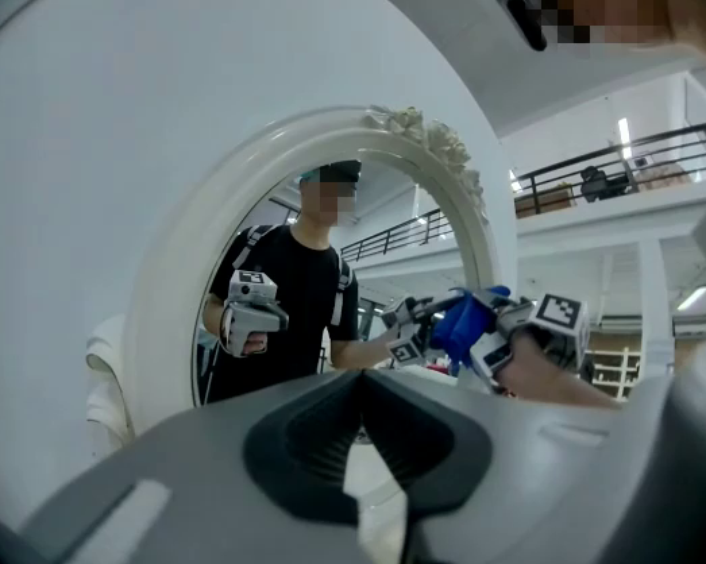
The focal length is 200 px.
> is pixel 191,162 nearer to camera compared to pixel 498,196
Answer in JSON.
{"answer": true}
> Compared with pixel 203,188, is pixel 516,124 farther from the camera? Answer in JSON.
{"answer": true}
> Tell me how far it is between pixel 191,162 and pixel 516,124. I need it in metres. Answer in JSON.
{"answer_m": 4.414}
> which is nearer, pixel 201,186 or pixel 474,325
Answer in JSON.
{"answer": "pixel 201,186"}
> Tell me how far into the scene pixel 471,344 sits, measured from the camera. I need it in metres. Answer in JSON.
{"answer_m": 0.293}
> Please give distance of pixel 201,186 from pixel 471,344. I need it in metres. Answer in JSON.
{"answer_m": 0.395}
